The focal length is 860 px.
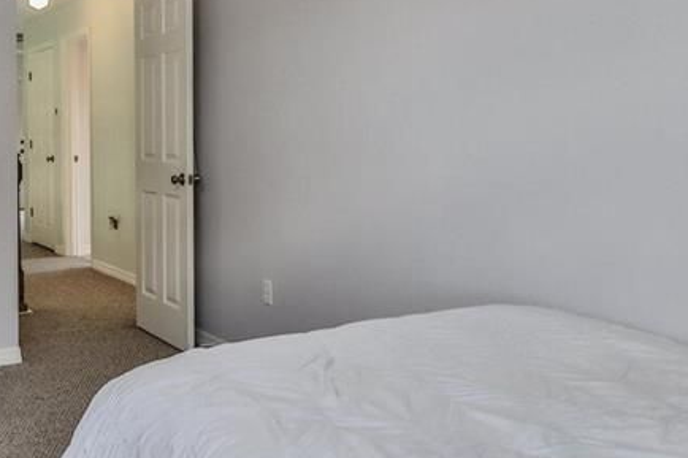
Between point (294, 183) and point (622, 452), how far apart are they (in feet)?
8.30

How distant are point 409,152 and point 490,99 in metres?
0.46

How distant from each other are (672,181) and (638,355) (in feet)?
1.60

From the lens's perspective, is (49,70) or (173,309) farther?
(49,70)

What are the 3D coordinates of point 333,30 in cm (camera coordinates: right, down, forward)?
(-4, -83, 352)

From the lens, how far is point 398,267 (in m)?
3.28

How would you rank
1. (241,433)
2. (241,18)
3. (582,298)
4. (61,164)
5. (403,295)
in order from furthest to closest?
(61,164)
(241,18)
(403,295)
(582,298)
(241,433)

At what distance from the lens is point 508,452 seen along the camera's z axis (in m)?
1.49

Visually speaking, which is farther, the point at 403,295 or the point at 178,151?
the point at 178,151

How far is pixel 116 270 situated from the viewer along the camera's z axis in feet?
22.2

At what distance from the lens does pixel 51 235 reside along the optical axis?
8257mm

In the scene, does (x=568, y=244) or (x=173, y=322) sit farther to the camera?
(x=173, y=322)

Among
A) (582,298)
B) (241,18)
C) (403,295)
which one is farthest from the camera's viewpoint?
(241,18)

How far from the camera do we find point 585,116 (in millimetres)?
2498

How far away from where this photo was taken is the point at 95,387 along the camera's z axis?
4.01m

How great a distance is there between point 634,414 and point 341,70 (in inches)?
84.4

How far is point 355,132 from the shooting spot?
11.3ft

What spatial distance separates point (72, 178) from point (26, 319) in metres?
2.67

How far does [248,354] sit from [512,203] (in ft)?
3.67

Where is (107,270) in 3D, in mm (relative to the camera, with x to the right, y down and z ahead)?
(-1915, 318, 6933)

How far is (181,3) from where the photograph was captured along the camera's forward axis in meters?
4.30

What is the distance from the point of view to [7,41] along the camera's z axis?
4.24 metres

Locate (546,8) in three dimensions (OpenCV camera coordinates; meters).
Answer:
(0.61, -0.67, 2.59)
